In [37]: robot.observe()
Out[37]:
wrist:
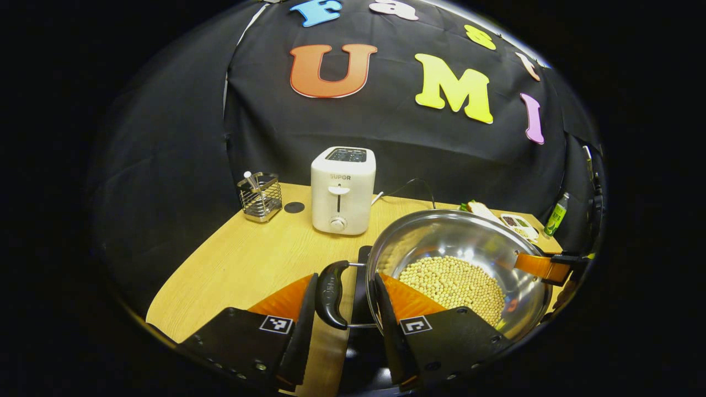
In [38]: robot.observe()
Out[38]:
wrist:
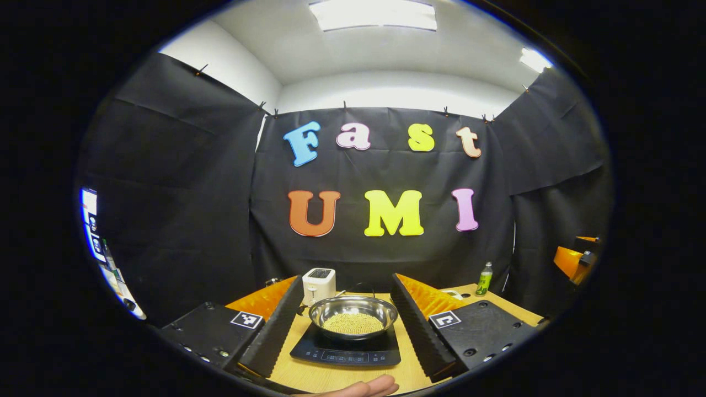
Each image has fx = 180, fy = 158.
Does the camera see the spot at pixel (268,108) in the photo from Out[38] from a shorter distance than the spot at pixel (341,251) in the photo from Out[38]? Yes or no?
No
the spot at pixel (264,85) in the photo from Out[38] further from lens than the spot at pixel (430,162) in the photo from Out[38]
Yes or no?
Yes
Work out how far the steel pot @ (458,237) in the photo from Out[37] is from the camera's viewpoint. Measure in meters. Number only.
0.233
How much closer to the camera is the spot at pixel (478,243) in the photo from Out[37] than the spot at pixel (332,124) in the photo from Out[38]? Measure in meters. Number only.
0.961
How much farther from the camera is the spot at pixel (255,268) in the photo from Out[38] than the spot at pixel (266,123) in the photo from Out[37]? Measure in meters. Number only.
0.417
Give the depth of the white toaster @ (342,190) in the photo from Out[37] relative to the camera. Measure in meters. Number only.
0.310
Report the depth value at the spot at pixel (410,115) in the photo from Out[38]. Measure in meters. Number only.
1.160
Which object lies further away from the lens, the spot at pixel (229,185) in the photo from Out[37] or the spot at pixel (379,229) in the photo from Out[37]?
spot at pixel (229,185) in the photo from Out[37]
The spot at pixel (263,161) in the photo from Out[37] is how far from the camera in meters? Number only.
0.624
